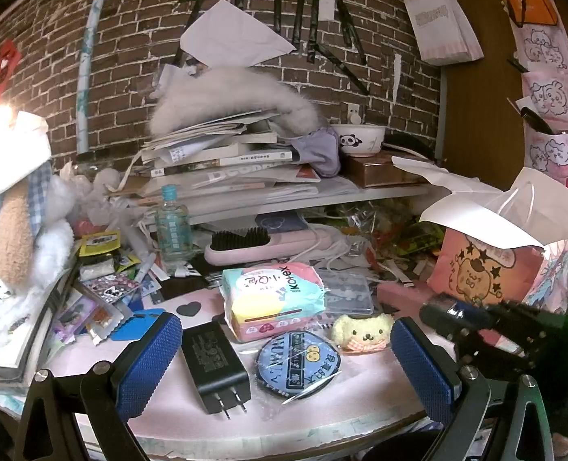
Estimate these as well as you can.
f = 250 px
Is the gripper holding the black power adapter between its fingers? No, the gripper is not holding the power adapter.
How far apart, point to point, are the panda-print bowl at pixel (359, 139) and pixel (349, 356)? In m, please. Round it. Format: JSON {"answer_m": 0.37}
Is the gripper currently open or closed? The gripper is open.
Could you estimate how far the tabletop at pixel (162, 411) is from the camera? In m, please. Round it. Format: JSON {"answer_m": 0.14}
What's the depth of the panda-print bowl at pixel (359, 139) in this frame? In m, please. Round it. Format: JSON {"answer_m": 0.43}
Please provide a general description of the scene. A cluttered desk stands before a dark brick-patterned wall, with a black power adapter, a pastel-coloured package, a round blue item and a small cream-coloured animal-faced object near the front. Behind them are a clear bottle, a pink hairbrush and a shelf piled with papers, books and a fluffy pale item. Cartoon-printed bags appear on the right, and the two blue-padded fingers of a gripper extend into the foreground.
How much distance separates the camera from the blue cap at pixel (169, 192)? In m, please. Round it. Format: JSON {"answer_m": 0.32}
